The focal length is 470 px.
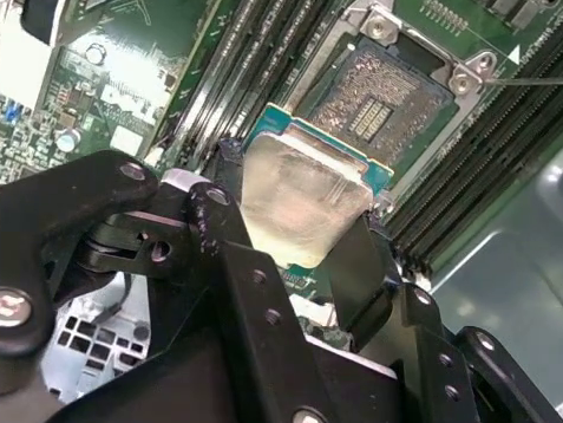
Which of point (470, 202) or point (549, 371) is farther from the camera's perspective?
point (470, 202)

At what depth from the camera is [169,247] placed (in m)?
0.106

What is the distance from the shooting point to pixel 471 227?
0.840ft

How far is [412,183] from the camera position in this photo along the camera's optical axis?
24.0cm

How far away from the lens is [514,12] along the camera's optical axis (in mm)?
196

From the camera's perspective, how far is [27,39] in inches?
7.49

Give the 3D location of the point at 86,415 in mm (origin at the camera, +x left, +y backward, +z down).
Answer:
(24, -55, 25)

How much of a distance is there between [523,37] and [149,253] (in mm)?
186

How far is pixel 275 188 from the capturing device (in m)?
0.146

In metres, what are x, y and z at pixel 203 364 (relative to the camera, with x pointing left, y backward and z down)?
(0.012, -0.070, 0.023)

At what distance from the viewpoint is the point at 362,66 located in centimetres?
20.6

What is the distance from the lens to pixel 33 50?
0.632ft

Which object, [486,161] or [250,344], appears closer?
[250,344]

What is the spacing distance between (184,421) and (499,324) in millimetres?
200

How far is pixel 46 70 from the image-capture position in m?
0.197

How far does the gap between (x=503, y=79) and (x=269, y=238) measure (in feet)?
0.446

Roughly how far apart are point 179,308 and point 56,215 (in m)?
0.033

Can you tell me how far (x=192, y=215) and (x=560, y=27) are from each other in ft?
0.604

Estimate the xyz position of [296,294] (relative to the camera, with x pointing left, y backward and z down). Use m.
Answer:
(-0.009, -0.281, 0.050)

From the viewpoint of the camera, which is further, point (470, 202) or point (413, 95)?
point (470, 202)

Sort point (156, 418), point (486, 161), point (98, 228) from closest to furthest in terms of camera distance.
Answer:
1. point (156, 418)
2. point (98, 228)
3. point (486, 161)

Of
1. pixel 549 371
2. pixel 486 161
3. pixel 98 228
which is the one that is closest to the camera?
pixel 98 228

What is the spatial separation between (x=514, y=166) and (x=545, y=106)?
1.20 inches
